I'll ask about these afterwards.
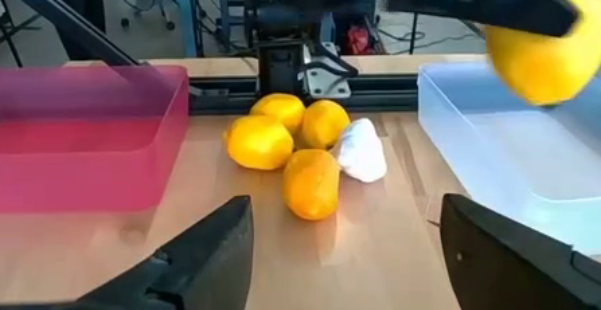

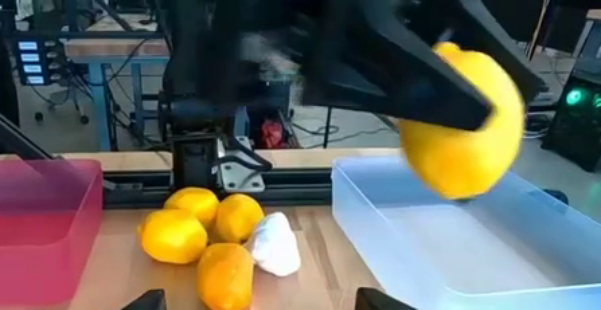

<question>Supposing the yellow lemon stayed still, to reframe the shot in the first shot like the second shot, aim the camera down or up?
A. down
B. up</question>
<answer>B</answer>
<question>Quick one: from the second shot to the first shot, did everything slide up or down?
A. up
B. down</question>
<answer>A</answer>
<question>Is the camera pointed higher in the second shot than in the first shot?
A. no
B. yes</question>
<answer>B</answer>
